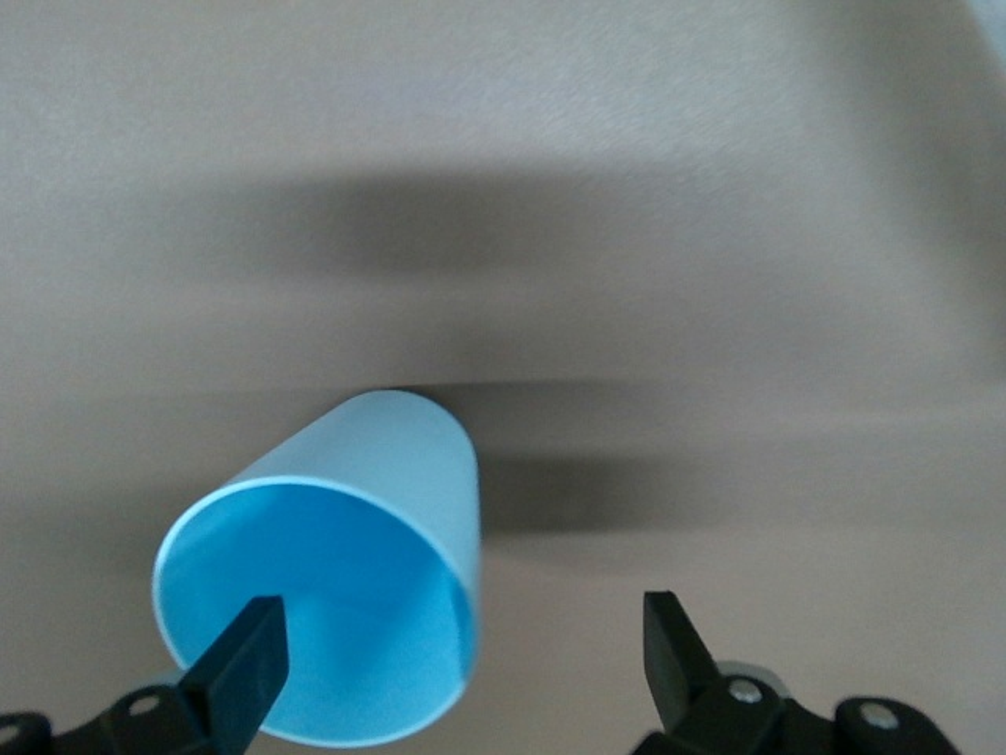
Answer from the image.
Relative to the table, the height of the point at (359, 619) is 4.6 cm.
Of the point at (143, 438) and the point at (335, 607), the point at (143, 438) is lower.
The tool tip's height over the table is 5.8 cm.
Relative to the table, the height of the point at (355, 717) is 7.8 cm.
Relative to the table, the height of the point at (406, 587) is 3.4 cm.
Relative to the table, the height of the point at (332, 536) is 2.0 cm.
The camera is 19.2 cm above the table.
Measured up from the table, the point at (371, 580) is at 3.0 cm.
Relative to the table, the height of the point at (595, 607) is 0.0 cm.
